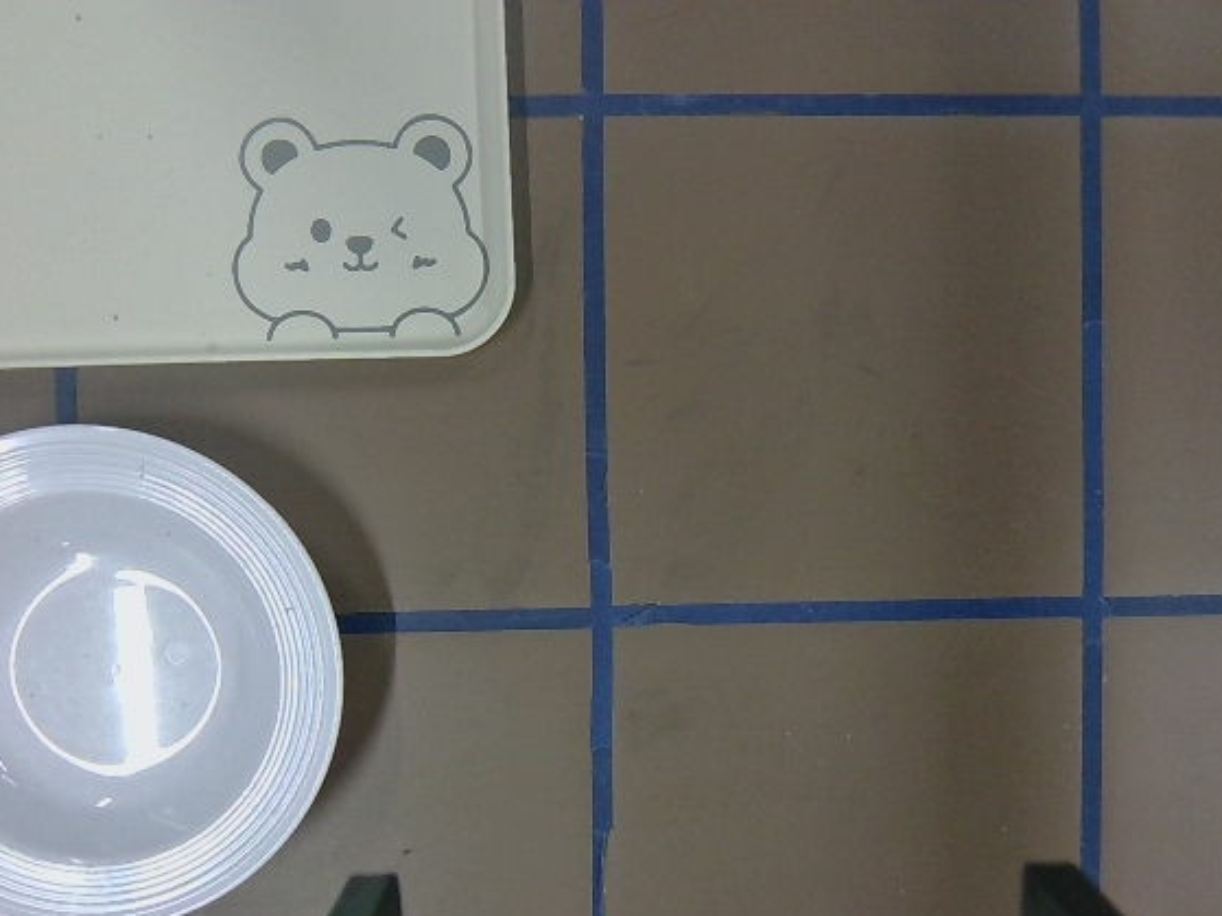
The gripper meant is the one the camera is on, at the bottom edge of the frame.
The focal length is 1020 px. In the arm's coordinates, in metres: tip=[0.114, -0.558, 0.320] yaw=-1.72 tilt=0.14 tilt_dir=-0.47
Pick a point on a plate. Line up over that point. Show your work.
Plate: at (136, 672)
Where the gripper would land: (628, 663)
Error right in the picture ≈ -0.227 m
Error up in the picture ≈ 0.002 m
Picture right, in the arm's axes = (cos(yaw), sin(yaw)) = (cos(-1.72), sin(-1.72)) = (-0.149, -0.989)
Picture up, in the arm's axes = (-sin(yaw), cos(yaw)) = (0.989, -0.149)
Move = error right × picture right + error up × picture up = -0.227 × (-0.149, -0.989) + 0.002 × (0.989, -0.149) = (0.036, 0.224) m
Target = tip + move = (0.114, -0.558) + (0.036, 0.224) = (0.150, -0.334) m
Distance to move = √(0.036² + 0.224²) = 0.227 m
Lined up before the move (within 0.02 m)? 0.227 ≥ 0.02, so no
